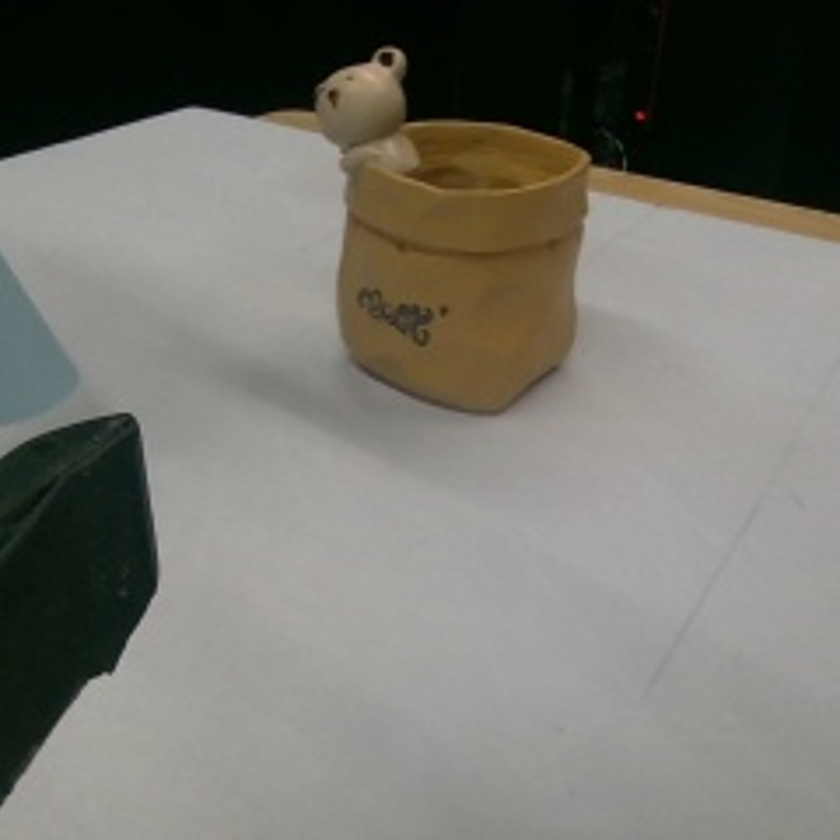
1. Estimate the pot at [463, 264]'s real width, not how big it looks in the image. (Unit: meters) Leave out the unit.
0.077
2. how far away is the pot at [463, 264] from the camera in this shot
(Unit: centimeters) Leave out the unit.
22.5
